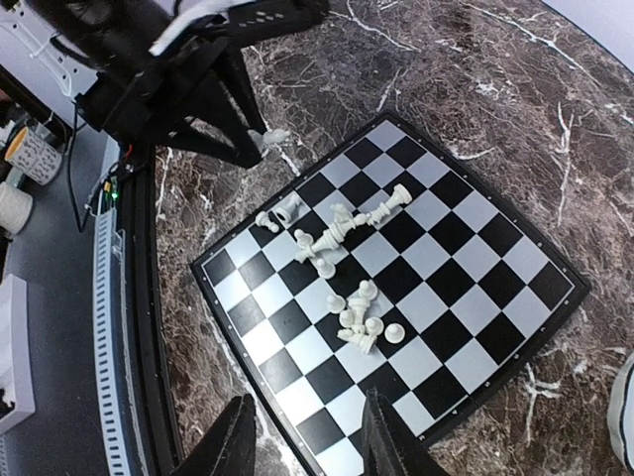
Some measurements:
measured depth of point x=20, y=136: 54 cm.
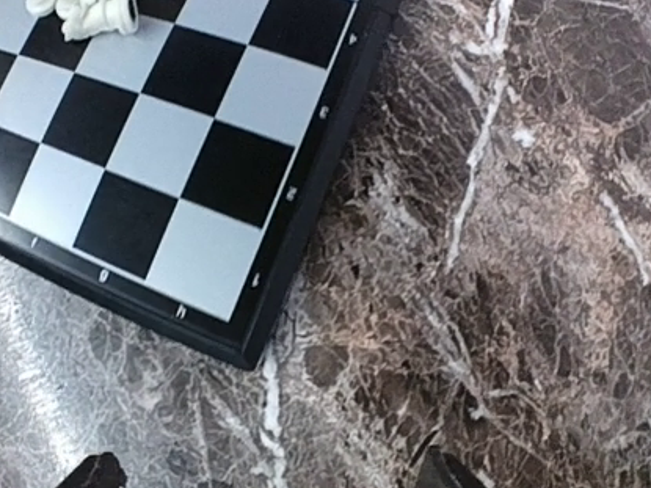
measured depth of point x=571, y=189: 20 cm.
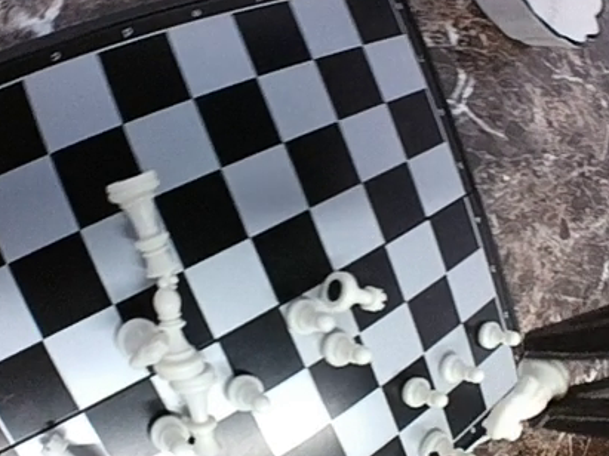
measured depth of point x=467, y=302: 27 cm.
